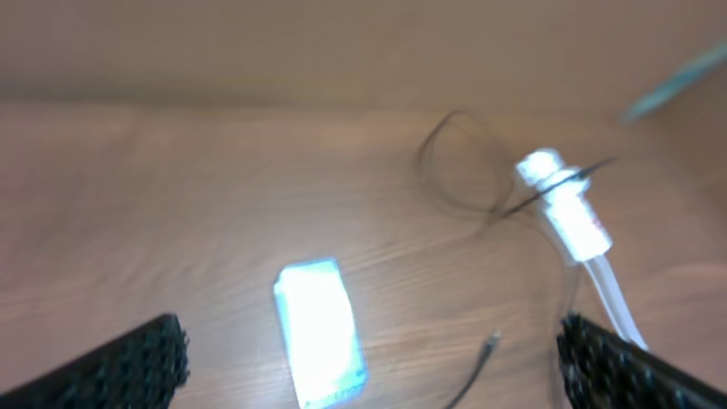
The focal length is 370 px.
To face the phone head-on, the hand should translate 4.5 cm to the left and 28.8 cm down.
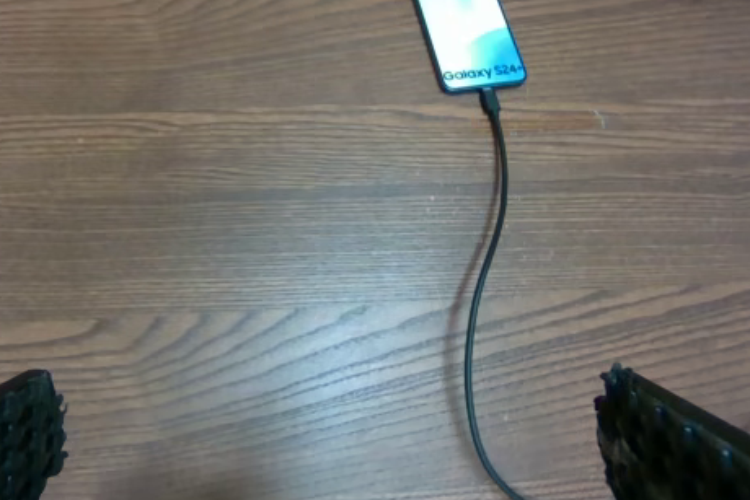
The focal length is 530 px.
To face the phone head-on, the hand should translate 13.4 cm to the right and 0.5 cm up.
